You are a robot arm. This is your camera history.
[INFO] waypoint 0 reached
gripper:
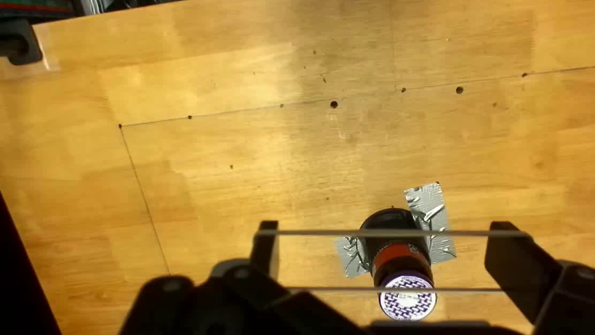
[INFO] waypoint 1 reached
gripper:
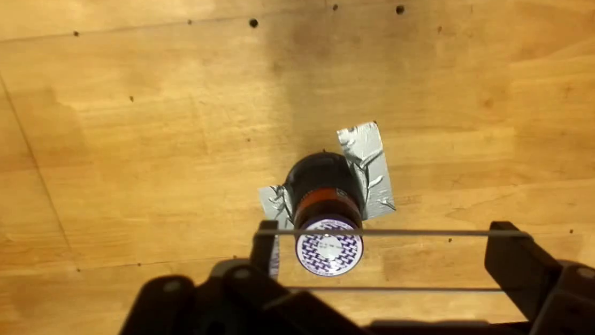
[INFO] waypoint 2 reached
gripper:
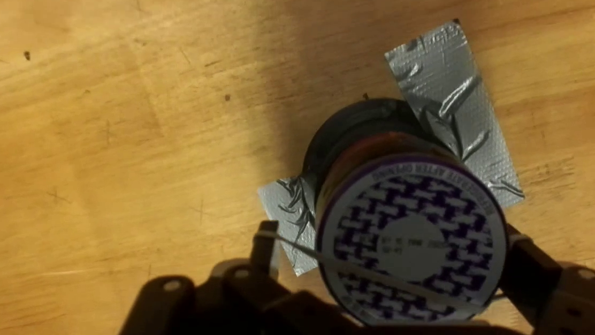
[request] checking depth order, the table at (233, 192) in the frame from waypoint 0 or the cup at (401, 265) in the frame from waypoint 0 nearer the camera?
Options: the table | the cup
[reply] the cup
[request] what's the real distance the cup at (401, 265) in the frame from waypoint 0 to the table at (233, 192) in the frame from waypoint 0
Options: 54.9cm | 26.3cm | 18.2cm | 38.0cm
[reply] 26.3cm
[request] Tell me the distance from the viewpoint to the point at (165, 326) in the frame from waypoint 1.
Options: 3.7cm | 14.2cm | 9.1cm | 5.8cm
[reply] 9.1cm
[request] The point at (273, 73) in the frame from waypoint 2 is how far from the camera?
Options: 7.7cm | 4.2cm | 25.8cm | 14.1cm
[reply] 25.8cm
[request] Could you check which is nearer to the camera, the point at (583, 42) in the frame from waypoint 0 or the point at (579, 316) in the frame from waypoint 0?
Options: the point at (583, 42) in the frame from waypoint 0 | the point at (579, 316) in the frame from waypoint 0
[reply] the point at (579, 316) in the frame from waypoint 0
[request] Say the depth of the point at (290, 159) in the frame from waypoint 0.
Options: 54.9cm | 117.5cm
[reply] 54.9cm
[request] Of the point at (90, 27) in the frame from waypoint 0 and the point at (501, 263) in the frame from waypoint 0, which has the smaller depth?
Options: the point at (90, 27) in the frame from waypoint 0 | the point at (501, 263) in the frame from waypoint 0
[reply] the point at (501, 263) in the frame from waypoint 0
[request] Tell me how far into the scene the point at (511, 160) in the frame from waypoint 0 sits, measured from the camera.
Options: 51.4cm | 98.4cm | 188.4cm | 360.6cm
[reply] 51.4cm
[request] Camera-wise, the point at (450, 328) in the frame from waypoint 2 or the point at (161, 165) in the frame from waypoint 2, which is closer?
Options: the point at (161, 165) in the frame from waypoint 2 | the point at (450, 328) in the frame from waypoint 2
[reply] the point at (450, 328) in the frame from waypoint 2
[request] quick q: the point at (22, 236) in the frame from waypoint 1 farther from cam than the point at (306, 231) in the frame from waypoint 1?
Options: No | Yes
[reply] Yes
